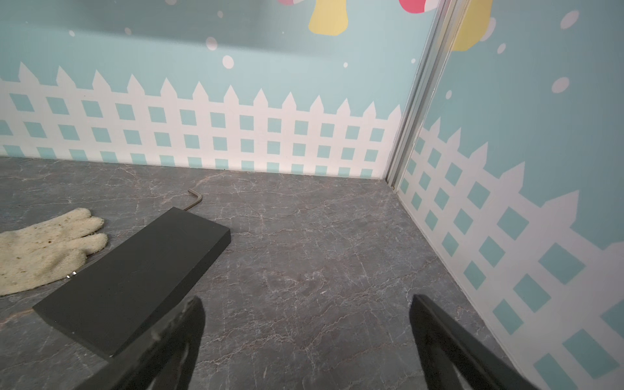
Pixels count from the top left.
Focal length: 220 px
For someone standing in front of the camera and facing it, is the black block at (115,298) to their right or left?
(A) right
(B) left
A
If a marble started at the cream work glove at (57,257) and rolled straight toward the left edge of the photo, would it cross the photo's centre line?
(A) no
(B) yes
A
